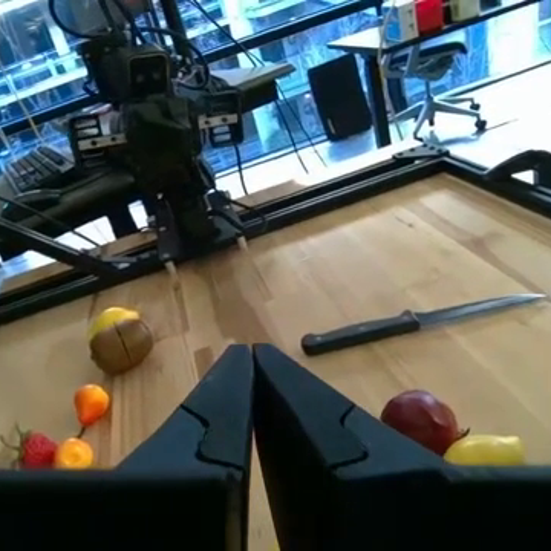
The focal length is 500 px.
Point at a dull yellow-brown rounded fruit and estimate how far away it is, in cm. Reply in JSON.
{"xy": [120, 335], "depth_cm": 51.7}
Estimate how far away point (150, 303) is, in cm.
64.0
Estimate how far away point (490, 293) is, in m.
0.46
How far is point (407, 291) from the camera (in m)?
0.50
